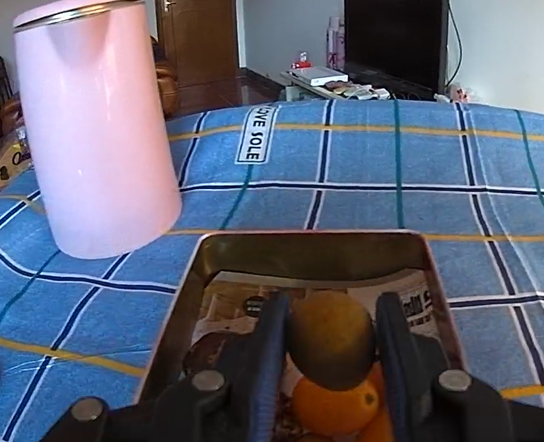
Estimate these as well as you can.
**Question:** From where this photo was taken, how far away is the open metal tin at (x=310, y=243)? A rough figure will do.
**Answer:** About 10 in

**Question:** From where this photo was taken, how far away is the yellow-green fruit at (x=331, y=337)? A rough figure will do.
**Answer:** About 4 in

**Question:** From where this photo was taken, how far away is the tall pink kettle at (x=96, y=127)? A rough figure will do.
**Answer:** About 11 in

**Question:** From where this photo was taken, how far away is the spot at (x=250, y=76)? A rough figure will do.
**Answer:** About 166 in

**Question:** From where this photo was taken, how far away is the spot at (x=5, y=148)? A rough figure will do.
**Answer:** About 66 in

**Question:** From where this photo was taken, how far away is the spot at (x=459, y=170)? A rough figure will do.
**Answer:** About 15 in

